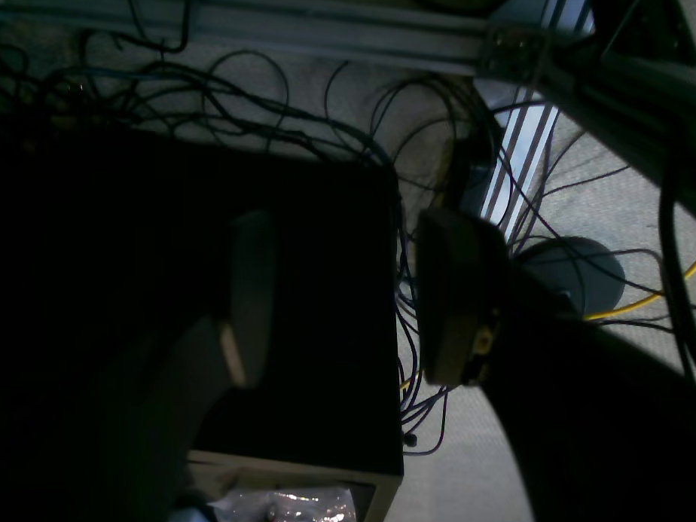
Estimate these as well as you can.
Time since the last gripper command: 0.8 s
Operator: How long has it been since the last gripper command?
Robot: 0.8 s
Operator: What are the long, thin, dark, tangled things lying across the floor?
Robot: They are cables or wires.
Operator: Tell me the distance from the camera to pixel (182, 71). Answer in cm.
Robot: approximately 61.6 cm
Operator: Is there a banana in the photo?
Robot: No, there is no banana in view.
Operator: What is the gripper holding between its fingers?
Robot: Nothing that can be seen.
